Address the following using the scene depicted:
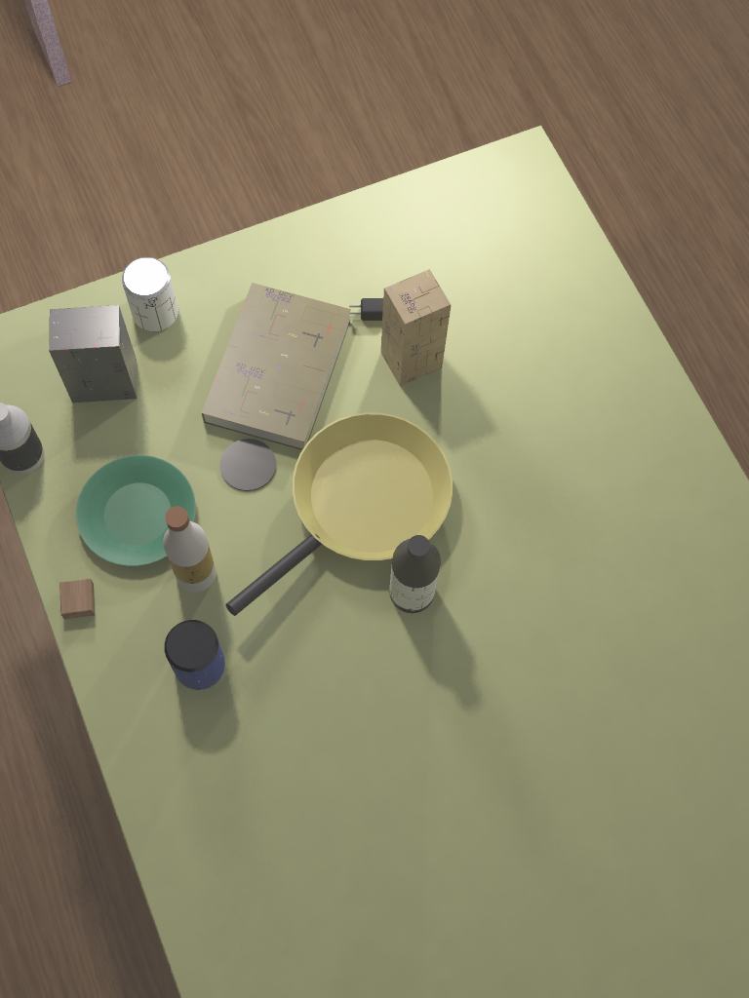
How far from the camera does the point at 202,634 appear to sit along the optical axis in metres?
1.745

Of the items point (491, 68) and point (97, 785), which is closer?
point (97, 785)

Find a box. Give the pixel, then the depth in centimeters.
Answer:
(414, 326), 185.6 centimeters

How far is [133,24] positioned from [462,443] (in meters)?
1.859

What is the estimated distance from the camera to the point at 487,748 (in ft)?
5.920

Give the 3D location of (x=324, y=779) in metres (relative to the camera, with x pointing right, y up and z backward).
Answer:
(-0.070, -0.392, -1.783)

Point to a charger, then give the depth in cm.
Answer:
[370, 309], 203.6 cm

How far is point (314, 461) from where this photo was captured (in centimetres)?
194.5

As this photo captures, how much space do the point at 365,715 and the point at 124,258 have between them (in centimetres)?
157.3

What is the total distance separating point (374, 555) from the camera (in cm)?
188.7

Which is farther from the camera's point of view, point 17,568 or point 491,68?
point 491,68

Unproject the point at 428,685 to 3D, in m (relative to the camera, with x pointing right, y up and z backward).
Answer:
(0.078, -0.269, -1.836)

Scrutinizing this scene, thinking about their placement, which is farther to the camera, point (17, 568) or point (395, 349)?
point (17, 568)

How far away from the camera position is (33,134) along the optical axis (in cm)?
312.2

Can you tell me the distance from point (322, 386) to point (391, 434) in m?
0.131

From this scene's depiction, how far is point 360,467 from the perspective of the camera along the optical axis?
6.426 feet

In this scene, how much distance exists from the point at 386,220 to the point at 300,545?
0.611 meters

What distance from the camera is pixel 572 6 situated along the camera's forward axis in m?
3.305

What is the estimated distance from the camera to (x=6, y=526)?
2.736 m
